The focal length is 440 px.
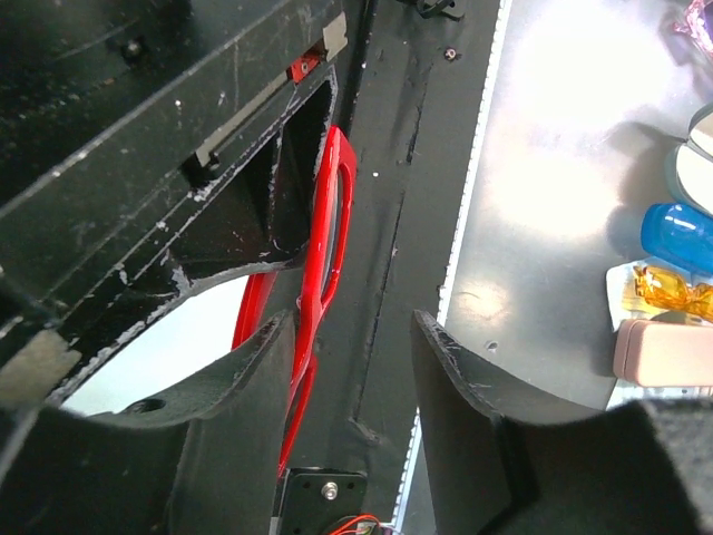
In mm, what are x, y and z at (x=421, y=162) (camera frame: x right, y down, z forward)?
(55, -98, 391)

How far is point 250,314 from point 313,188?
0.174 ft

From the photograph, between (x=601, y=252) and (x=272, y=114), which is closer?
(x=272, y=114)

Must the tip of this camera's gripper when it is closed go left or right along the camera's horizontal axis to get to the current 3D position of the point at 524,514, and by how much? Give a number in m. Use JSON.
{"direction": "right", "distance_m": 0.027}

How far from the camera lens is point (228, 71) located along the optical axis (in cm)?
6.7

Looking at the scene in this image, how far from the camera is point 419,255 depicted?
39.6cm

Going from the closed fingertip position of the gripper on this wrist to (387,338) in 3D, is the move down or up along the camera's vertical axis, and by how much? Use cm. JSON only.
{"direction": "down", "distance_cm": 4.2}

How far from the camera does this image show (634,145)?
0.479m

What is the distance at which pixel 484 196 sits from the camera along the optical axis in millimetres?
417

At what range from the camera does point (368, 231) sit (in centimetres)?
37.9

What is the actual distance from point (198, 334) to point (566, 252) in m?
0.369

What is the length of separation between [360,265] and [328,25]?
0.296m

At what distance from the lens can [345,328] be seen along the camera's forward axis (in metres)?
0.376

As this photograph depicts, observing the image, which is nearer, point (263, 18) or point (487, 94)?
point (263, 18)

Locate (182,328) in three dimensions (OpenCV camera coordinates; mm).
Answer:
(-135, 43, 329)

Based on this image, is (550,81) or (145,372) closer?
(145,372)

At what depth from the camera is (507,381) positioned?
9.3cm

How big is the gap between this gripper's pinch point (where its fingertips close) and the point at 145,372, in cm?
24.1

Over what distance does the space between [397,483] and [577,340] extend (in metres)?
0.243

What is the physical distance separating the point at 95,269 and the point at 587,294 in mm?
495

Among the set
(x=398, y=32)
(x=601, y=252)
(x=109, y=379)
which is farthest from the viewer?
(x=601, y=252)

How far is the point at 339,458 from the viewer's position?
378mm

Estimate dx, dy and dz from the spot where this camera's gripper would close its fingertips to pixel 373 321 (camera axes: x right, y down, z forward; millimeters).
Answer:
(14, 27, 236)

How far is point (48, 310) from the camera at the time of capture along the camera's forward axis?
0.165 feet

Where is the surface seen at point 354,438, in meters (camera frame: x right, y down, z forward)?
(-0.005, 0.147, 0.382)

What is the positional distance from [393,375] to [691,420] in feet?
1.199

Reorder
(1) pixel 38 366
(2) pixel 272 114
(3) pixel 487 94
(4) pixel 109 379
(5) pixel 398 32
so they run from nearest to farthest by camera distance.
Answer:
(1) pixel 38 366, (2) pixel 272 114, (4) pixel 109 379, (5) pixel 398 32, (3) pixel 487 94
